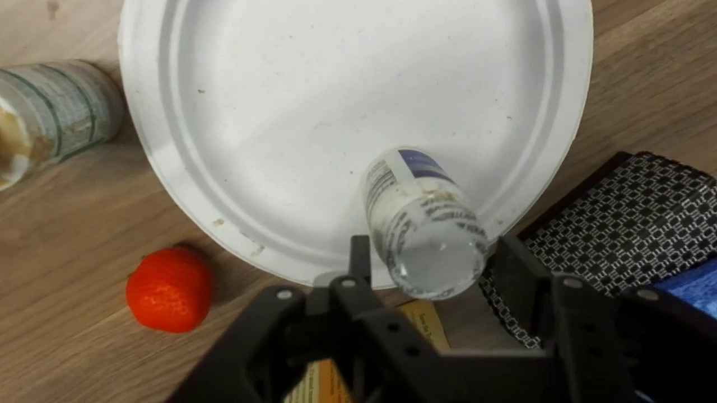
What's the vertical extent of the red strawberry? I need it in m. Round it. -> 0.04 m.
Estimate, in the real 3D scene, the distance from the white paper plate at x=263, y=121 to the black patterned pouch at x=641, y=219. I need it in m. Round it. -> 0.19 m.
